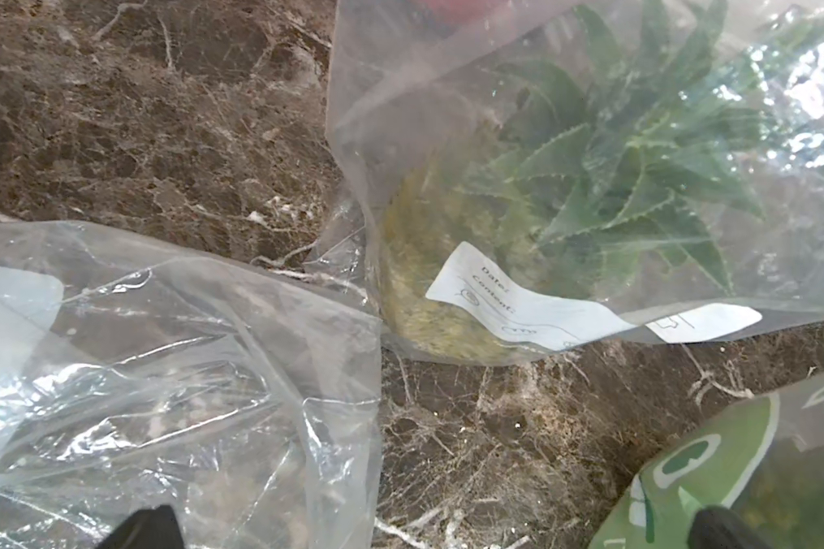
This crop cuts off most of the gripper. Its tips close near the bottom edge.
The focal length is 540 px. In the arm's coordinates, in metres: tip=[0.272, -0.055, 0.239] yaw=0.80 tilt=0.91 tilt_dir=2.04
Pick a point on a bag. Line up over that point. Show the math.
Bag: pixel (720, 93)
Where the gripper would land: (265, 485)
Offset right in the picture ≈ 0.065 m
Offset up in the picture ≈ 0.088 m
Picture right, in the arm's axes = (cos(yaw), sin(yaw)) = (cos(0.80), sin(0.80)) = (0.697, 0.717)
Picture up, in the arm's axes = (-sin(yaw), cos(yaw)) = (-0.717, 0.697)
Move = offset right · picture right + offset up · picture up = 0.065 · (0.697, 0.717) + 0.088 · (-0.717, 0.697) = (-0.018, 0.108) m
New position = tip + move = (0.272, -0.055) + (-0.018, 0.108) = (0.254, 0.053) m
Length of the move = √((-0.018)² + 0.108²) = 0.109 m
Lined up to begin with (within 0.02 m)? 0.109 ≥ 0.02, so no
